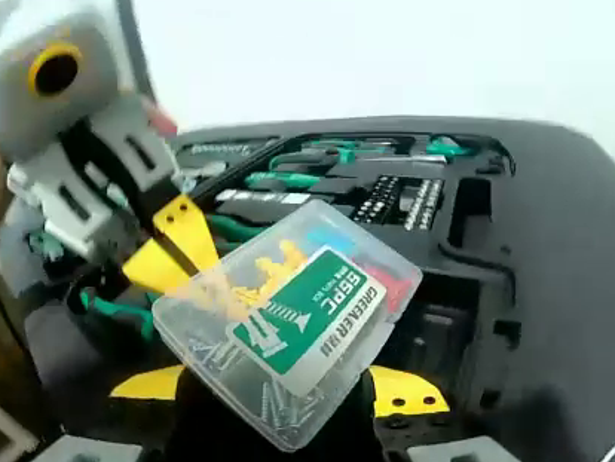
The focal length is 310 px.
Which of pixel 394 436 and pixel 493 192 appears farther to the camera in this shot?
pixel 493 192

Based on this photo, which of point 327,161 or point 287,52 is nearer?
point 327,161

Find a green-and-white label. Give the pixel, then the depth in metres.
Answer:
[287,323], 0.117 metres

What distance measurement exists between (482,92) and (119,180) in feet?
1.984

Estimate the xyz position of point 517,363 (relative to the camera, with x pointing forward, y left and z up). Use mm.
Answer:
(93, -82, -50)

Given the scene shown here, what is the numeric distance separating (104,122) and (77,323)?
0.436 feet

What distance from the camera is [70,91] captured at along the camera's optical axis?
0.338ft

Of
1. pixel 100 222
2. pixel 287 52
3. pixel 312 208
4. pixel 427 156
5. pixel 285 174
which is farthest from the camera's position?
pixel 287 52

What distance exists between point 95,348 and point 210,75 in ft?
2.826

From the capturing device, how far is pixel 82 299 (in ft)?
0.604

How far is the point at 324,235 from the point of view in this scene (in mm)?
156

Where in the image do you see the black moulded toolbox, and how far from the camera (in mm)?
[485, 318], 116 mm

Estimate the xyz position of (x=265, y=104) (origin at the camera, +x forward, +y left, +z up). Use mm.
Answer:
(777, 108, 334)

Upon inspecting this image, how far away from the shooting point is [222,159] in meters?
0.420

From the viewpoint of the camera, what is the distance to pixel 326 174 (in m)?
0.304

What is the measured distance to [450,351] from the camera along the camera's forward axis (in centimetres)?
11.9

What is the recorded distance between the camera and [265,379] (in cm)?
10.0

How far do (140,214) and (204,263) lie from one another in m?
0.042

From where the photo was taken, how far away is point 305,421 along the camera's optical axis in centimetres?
9.0
